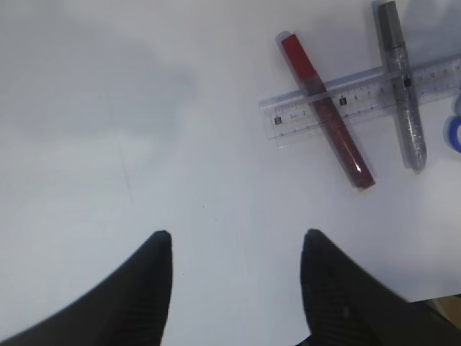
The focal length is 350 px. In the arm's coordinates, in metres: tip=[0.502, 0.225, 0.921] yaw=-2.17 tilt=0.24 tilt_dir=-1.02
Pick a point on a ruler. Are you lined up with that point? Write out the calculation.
Ruler: pixel (362, 95)
Going straight down, the gripper lands at: (215, 172)
Gap right in the image ≈ 0.111 m
Gap up in the image ≈ 0.059 m
Image right, in the arm's axes = (cos(yaw), sin(yaw)) = (cos(-2.17), sin(-2.17)) = (-0.564, -0.826)
Image up, in the arm's axes = (-sin(yaw), cos(yaw)) = (0.826, -0.564)
Move = gap right * image right + gap up * image up = 0.111 * (-0.564, -0.826) + 0.059 * (0.826, -0.564) = (-0.014, -0.125) m
Goal = tip + move = (0.502, 0.225) + (-0.014, -0.125) = (0.488, 0.100) m
Distance to move = sqrt((-0.014)^2 + (-0.125)^2) = 0.126 m
Lined up (within 0.02 m)? 0.126 >= 0.02, so no
